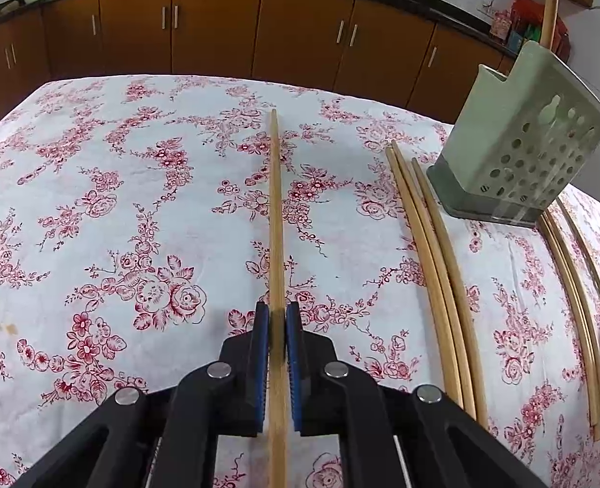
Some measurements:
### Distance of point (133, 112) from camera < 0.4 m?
Yep

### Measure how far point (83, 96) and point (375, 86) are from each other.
1.293 m

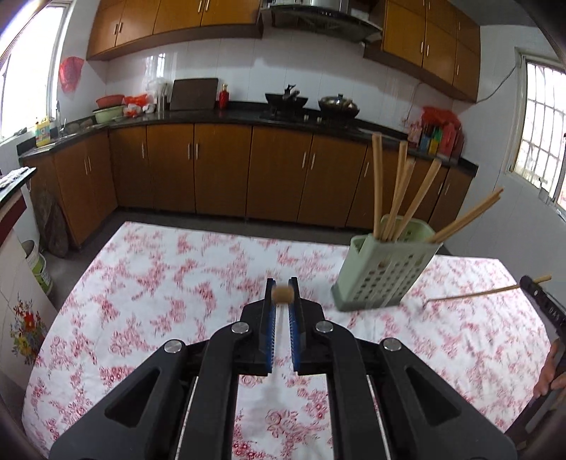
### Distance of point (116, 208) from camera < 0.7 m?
Nope

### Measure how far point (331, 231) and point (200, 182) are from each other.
1.041 m

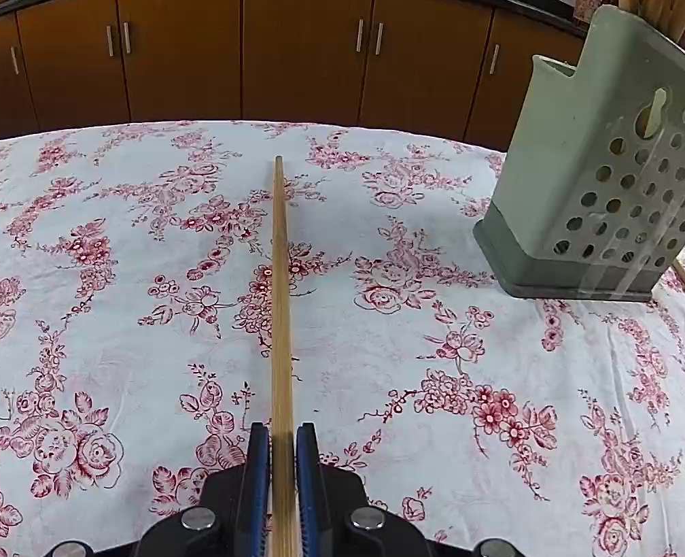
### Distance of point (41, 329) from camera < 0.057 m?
Nope

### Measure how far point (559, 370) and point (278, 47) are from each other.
1.245 m

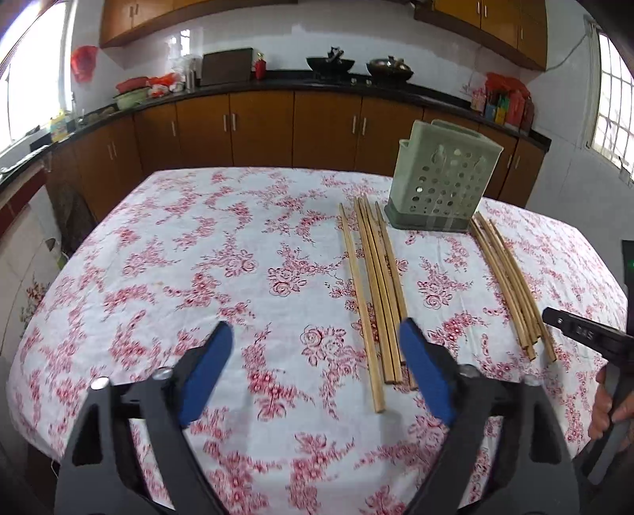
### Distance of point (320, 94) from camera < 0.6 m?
Nope

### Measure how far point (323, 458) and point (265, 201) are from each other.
0.308 m

